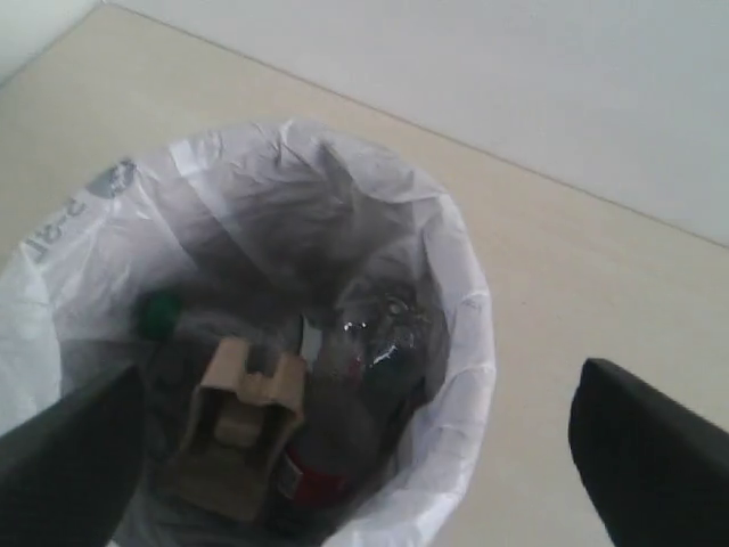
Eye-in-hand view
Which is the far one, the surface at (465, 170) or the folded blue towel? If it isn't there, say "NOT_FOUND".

NOT_FOUND

Could you estimate how far the green cap is from the camera? Answer in cm. If it isn't there, say "NOT_FOUND".

About 38.0 cm.

Estimate the camera's range to the surface at (391, 422). Answer in cm.

Its depth is about 38.6 cm.

The wastebasket seen at (461, 343) — depth? Answer in cm. If it isn't there, say "NOT_FOUND".

24.2 cm, roughly.

